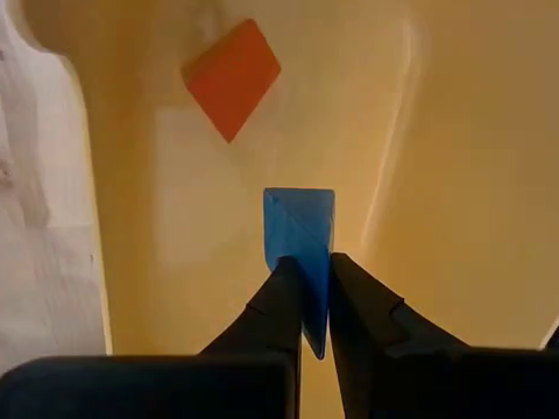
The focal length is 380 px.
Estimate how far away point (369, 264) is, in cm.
26.7
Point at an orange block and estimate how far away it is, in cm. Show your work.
Position in the image: (232, 77)
Edges: (201, 107), (273, 53)
Size in the image = sqrt((273 - 201)**2 + (107 - 53)**2) = 90 px
Actual size ~ 4.5 cm
Depth = focal length * actual size / size in the image = 380 * 4.5 / 90 = 19.0 cm
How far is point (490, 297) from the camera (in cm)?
18.1
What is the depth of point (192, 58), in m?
0.18
